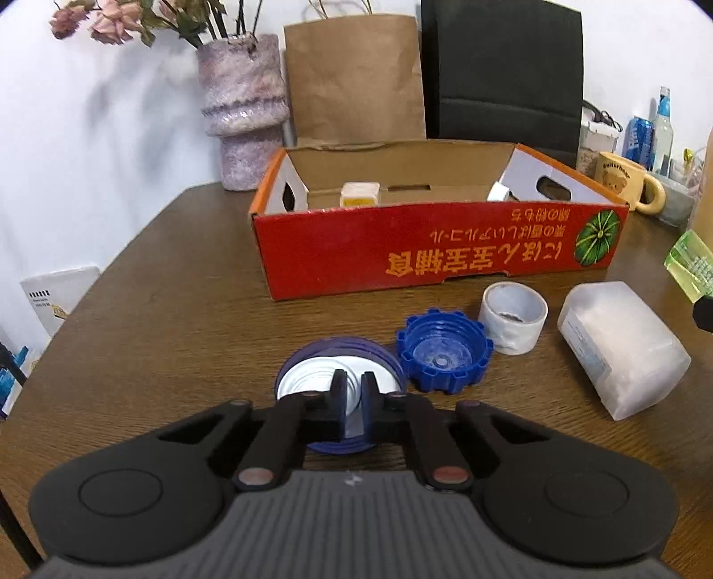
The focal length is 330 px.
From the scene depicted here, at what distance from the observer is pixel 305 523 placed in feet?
0.151

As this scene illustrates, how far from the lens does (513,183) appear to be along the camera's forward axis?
16.45 inches

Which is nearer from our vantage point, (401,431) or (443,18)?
(401,431)

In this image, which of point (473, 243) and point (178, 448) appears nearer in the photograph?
point (178, 448)

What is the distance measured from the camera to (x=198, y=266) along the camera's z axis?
1.012ft

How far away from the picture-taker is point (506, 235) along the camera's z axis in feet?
0.773

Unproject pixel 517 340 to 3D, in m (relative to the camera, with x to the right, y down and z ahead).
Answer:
(0.101, 0.027, 0.189)

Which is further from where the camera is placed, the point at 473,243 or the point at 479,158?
the point at 479,158

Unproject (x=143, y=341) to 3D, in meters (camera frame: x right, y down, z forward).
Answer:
(-0.167, 0.035, 0.224)

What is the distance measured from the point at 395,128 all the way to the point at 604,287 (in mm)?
401

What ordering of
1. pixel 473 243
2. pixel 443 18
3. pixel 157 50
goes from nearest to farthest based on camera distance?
pixel 473 243, pixel 443 18, pixel 157 50

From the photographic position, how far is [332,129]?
483 millimetres

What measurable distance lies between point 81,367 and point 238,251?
0.640 feet

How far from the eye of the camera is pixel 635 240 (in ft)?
1.071

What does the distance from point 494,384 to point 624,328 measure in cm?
9.0

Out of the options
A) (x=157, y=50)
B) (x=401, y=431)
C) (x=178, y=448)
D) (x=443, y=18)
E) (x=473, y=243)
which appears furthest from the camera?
(x=157, y=50)

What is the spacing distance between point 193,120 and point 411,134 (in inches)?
15.76

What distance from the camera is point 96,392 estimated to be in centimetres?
18.1

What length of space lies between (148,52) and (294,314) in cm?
61.1

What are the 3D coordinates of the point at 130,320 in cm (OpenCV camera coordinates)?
(-19.8, 2.1, 24.5)

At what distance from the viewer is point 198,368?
20.2 cm

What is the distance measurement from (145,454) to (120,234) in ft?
2.577

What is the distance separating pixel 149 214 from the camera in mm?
611
